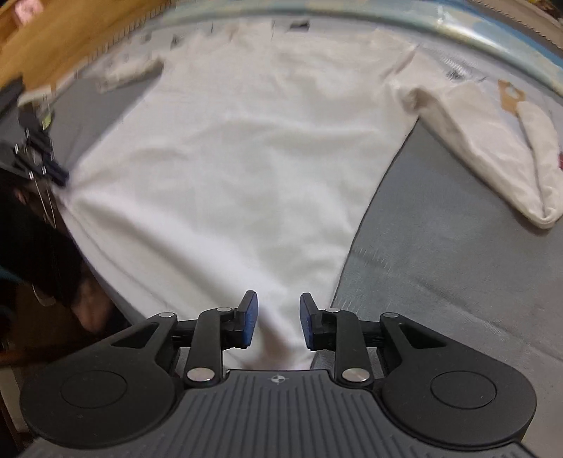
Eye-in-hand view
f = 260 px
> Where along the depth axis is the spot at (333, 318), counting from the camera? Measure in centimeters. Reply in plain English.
In this image, the depth of the spot at (333, 318) is roughly 9.6 centimeters.
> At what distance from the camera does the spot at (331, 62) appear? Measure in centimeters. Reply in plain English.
From where the picture was taken, the spot at (331, 62) is about 34.9 centimeters away.
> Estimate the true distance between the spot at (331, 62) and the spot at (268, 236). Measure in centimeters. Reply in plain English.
The straight-line distance between the spot at (331, 62) and the spot at (268, 236) is 31.5 centimeters.
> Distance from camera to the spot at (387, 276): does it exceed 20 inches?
no
